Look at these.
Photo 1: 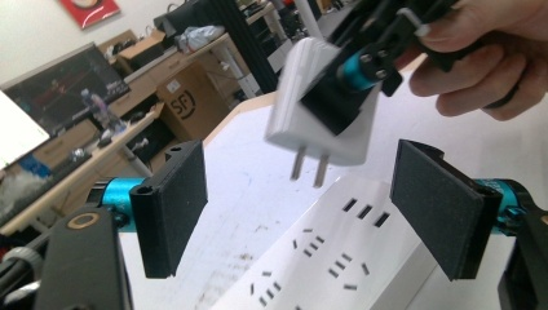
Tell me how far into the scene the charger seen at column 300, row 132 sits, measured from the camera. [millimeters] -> It's about 120 mm away.
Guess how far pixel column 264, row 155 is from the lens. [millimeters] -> 397 mm, roughly.
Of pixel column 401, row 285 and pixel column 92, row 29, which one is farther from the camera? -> That would be pixel column 92, row 29.
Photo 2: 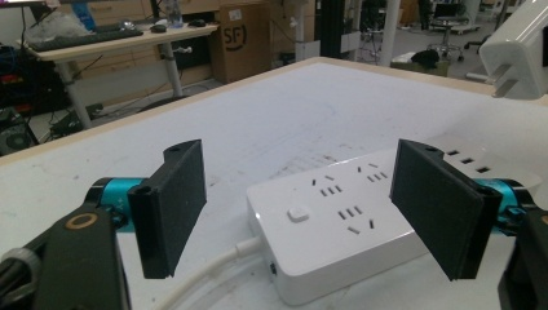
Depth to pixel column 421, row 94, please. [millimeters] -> Estimated at 440 mm.
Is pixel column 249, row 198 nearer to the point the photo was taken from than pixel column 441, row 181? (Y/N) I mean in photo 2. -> N
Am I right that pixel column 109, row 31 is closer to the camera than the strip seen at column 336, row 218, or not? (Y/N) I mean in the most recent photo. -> N
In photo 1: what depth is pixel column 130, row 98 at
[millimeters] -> About 2351 mm.
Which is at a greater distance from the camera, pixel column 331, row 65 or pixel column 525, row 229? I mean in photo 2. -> Pixel column 331, row 65 is further.
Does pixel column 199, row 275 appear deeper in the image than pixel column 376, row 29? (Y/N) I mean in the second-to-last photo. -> Y
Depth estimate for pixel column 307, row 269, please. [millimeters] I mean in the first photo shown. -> 179 mm from the camera.
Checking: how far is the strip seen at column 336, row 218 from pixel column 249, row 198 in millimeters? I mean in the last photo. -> Around 64 mm.
